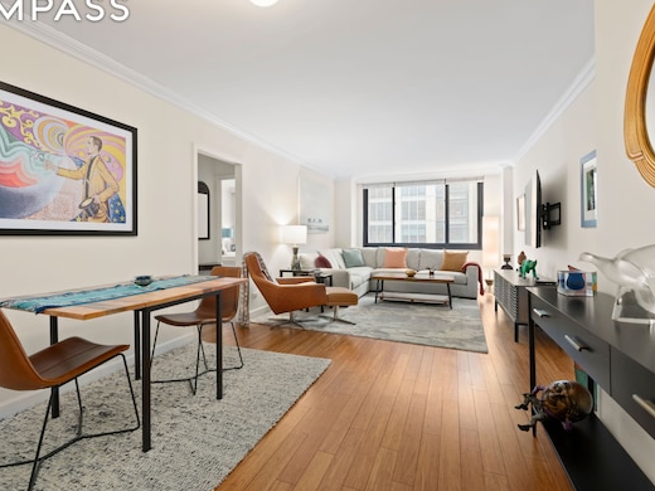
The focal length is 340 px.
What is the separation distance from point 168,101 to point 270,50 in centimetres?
131

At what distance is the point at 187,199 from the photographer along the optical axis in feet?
11.2

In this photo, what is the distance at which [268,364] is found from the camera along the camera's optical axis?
9.47 feet

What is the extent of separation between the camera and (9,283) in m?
1.99

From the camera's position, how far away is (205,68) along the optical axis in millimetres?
2686

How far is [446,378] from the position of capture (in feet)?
8.93

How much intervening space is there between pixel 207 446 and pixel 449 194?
6924 millimetres

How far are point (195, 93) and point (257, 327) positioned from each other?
2.66 metres

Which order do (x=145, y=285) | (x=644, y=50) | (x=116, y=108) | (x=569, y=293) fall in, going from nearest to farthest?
(x=644, y=50)
(x=569, y=293)
(x=145, y=285)
(x=116, y=108)

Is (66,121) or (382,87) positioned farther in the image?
(382,87)

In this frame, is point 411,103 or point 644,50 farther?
point 411,103

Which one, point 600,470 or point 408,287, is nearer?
point 600,470

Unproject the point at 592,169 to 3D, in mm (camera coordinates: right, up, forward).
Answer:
(2141, 623, 2912)

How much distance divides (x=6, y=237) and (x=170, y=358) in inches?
61.8

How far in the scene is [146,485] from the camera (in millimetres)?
1470

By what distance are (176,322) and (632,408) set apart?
95.6 inches

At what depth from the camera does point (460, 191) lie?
7455 mm

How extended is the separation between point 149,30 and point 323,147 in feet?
10.7

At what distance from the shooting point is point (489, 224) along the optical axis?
6.72 meters

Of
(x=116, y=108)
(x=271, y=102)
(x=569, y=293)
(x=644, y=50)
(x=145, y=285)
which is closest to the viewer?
(x=644, y=50)

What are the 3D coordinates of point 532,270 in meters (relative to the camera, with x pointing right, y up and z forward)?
(2.26, -0.27, 3.97)

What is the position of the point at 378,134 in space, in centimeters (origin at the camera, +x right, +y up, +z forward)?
(66, 148, 455)

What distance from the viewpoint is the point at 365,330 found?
158 inches
